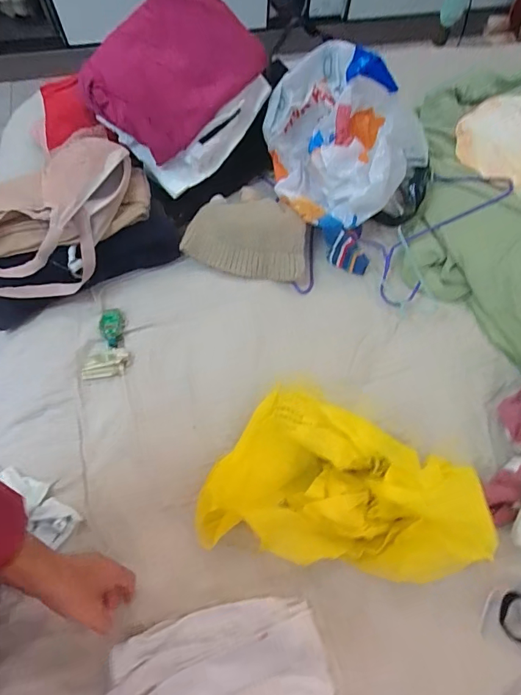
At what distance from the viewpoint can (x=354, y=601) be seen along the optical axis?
1.782 ft

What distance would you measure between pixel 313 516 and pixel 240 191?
0.562 m

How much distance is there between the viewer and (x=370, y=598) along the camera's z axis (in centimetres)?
54.7

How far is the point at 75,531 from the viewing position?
0.547 m

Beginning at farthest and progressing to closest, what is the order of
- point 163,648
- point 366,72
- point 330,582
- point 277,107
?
point 277,107 → point 366,72 → point 330,582 → point 163,648

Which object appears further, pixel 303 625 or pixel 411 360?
pixel 411 360

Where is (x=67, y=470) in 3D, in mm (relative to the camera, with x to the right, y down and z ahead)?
(-270, 172, 582)

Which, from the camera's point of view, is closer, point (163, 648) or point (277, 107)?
point (163, 648)

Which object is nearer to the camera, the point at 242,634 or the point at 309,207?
the point at 242,634

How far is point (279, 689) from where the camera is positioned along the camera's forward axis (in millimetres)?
475

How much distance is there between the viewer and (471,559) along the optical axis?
0.466m

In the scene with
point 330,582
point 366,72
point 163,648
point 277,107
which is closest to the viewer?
point 163,648

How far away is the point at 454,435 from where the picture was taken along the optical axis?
63.6cm

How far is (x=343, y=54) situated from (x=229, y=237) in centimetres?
33.2

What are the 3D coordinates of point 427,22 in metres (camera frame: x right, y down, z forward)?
(0.876, -1.697, 2.177)

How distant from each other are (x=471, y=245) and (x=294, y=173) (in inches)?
12.91

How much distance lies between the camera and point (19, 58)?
64.44 inches

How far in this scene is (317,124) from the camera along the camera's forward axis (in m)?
0.710

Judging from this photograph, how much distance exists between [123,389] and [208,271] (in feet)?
0.789

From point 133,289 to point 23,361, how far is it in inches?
8.00

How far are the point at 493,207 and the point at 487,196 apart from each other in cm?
2.4

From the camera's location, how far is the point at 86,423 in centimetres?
60.9

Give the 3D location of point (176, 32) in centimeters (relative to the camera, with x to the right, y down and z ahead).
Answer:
(-13.6, -50.8, 67.0)
